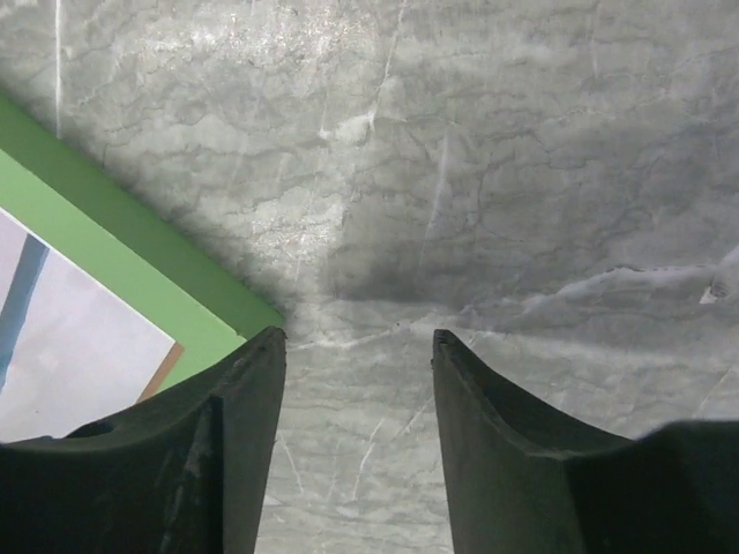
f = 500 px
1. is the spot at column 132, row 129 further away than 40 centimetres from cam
No.
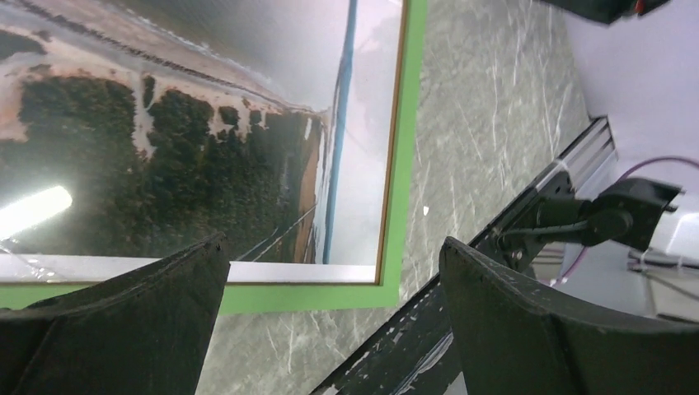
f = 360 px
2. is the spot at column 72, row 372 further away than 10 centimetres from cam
No.
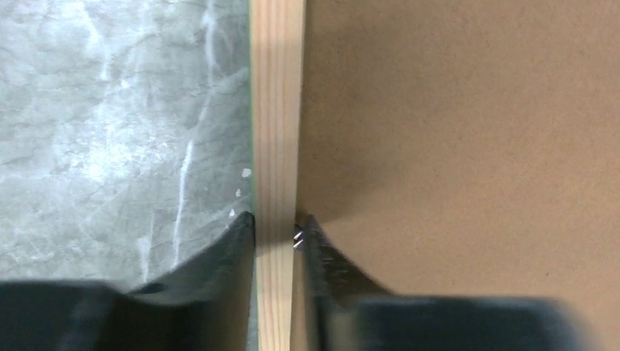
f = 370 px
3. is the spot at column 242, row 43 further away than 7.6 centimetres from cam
Yes.
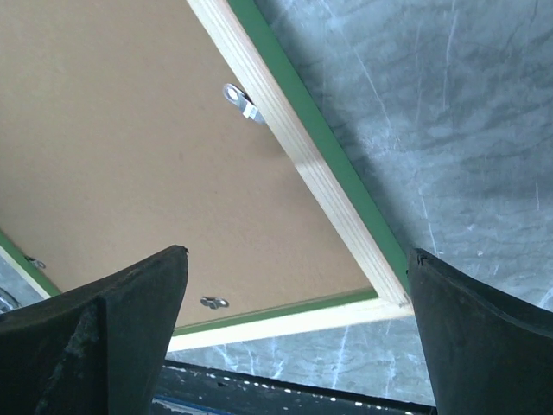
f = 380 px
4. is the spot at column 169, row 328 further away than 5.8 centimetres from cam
Yes.
